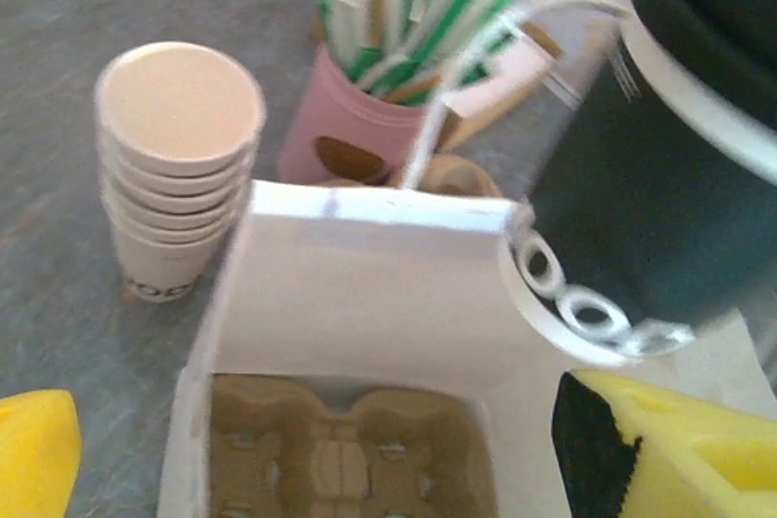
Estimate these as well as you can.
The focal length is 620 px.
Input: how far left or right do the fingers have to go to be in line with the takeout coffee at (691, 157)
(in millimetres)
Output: Right by 87 millimetres
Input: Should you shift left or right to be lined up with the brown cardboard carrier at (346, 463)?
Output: Right
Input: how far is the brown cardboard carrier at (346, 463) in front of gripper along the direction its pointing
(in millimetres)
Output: Approximately 203 millimetres
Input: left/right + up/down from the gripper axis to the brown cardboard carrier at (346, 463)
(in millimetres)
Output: Right by 21 millimetres; down by 264 millimetres
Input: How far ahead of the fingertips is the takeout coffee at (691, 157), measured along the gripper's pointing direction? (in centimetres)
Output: Approximately 6.2 centimetres
